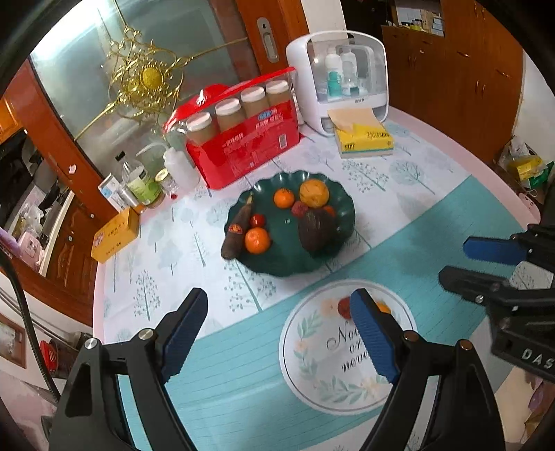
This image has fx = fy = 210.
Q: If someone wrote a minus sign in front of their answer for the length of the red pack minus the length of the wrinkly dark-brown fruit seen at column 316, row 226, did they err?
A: yes
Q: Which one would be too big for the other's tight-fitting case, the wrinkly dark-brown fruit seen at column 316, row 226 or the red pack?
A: the red pack
